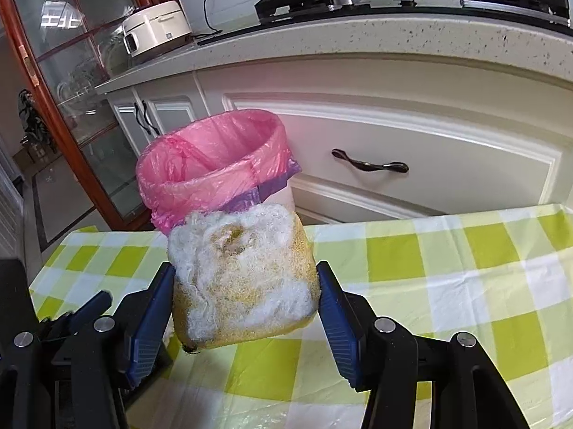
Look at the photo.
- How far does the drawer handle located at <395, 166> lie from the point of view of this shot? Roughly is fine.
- Approx. 37 cm.
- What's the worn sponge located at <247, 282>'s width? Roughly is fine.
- Approx. 6 cm.
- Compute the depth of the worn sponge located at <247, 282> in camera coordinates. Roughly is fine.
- Approx. 11 cm.
